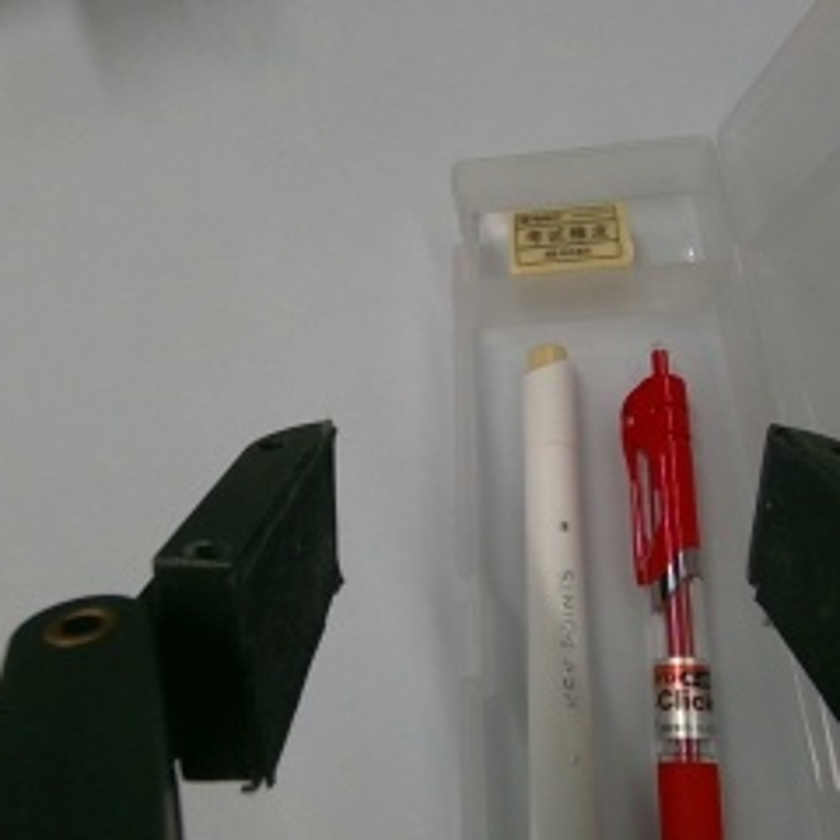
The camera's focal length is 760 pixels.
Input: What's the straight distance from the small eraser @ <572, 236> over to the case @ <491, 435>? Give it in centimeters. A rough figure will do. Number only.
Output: 6
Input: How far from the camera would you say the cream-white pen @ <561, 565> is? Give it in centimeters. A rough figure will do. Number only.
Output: 17
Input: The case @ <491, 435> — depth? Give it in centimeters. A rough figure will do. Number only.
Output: 19
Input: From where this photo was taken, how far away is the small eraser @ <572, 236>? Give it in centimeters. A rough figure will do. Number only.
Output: 20
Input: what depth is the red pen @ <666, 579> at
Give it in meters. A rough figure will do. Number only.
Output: 0.16
